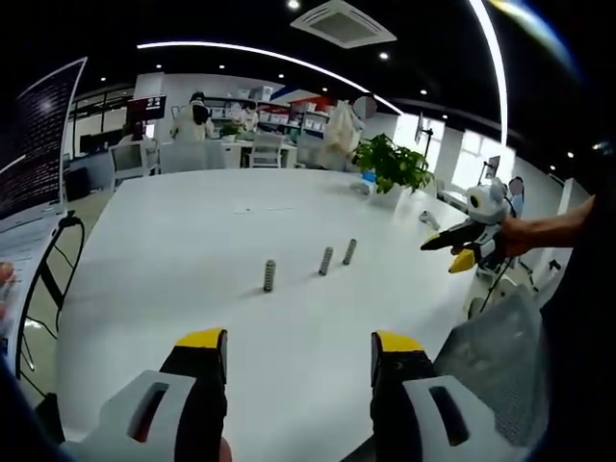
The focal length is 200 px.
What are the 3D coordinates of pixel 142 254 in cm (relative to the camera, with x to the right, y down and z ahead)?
(-33.2, 3.1, 32.8)

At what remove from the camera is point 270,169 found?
3.866 feet

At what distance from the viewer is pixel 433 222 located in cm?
79.2

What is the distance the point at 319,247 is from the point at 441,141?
600.7 cm

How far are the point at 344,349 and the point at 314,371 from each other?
0.055 m

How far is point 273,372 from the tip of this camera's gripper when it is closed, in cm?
13.9

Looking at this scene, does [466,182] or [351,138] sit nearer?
[351,138]

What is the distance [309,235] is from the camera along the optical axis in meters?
0.523

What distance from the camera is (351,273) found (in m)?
0.407

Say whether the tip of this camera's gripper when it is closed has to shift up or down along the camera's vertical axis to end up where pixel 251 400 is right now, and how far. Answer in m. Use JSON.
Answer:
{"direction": "down", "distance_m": 0.117}

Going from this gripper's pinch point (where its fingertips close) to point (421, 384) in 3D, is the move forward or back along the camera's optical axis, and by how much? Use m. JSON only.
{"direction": "back", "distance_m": 0.064}

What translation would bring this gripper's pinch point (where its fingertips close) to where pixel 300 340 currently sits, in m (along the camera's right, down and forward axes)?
(-0.006, 0.078, 0.138)

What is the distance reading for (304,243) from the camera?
484mm

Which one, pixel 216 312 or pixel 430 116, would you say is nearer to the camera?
pixel 216 312

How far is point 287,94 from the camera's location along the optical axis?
15.900ft

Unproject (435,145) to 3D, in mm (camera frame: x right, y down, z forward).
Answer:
(3723, -2635, 4363)

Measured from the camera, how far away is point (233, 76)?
390.7 cm

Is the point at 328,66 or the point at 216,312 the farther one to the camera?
the point at 328,66

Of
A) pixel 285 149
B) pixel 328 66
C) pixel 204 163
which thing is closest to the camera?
pixel 204 163

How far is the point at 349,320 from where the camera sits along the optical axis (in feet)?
0.977

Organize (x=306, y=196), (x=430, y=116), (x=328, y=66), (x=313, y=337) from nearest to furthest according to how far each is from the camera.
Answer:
1. (x=313, y=337)
2. (x=306, y=196)
3. (x=328, y=66)
4. (x=430, y=116)

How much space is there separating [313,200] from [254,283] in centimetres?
51.1

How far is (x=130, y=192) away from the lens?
60.1 centimetres

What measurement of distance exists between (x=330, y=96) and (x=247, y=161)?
173.30 inches

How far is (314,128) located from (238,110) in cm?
217.2

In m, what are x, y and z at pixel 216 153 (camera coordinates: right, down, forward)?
(-0.562, -0.561, 1.154)

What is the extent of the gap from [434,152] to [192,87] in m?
6.769
